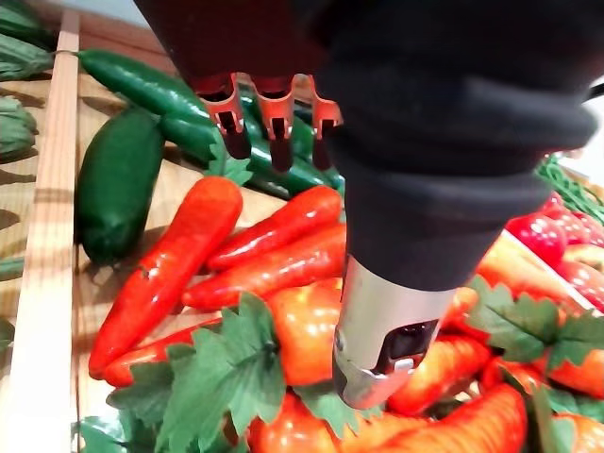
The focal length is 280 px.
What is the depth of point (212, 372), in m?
0.11
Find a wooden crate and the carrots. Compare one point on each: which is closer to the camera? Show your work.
Wooden crate: at (42, 284), depth ≈ 12.1 cm
Carrots: at (171, 265), depth ≈ 17.5 cm
Comparison: 12.1 < 17.5
Answer: wooden crate
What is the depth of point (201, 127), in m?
0.28
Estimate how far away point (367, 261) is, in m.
0.07
